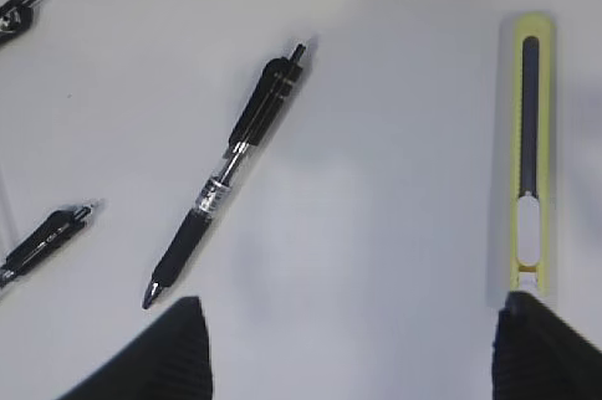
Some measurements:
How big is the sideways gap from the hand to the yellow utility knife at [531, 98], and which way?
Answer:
Should be 7.8 cm right.
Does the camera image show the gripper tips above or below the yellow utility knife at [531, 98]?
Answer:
The gripper tips appear below the yellow utility knife at [531, 98] in the camera image.
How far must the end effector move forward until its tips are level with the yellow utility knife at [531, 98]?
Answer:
14.0 cm along the approach axis.
